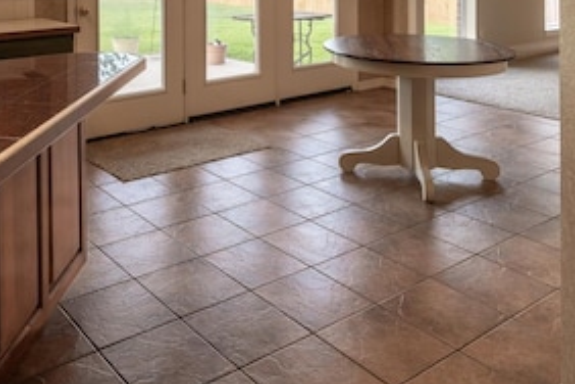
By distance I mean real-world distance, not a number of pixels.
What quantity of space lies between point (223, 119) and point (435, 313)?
366cm

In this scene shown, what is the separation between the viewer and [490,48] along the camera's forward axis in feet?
14.8

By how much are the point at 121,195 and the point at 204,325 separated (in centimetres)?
171

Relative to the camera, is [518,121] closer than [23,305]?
No

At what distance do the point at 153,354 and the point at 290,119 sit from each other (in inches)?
157

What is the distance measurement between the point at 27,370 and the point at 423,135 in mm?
2770

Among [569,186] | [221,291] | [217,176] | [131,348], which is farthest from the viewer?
[217,176]

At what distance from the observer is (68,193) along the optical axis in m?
2.74

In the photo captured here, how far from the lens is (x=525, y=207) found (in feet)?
13.9

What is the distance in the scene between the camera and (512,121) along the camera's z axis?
636 cm

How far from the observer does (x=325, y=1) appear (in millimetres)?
7041

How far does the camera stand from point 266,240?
144 inches

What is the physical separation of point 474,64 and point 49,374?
2.64m

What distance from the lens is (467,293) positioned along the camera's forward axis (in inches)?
124

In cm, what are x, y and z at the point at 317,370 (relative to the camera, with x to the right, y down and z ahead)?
(8, 55, 250)

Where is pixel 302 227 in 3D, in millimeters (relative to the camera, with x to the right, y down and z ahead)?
(63, 168, 3838)

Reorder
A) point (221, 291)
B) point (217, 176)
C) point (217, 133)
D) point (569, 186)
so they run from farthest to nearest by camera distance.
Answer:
point (217, 133), point (217, 176), point (221, 291), point (569, 186)

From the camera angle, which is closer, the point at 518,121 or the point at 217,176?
the point at 217,176

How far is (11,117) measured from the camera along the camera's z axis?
192 centimetres

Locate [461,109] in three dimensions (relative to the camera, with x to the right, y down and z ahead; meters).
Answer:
(1.40, -0.68, 6.78)

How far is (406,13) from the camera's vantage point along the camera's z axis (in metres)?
7.38

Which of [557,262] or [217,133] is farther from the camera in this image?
[217,133]

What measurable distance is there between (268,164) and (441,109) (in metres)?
2.27
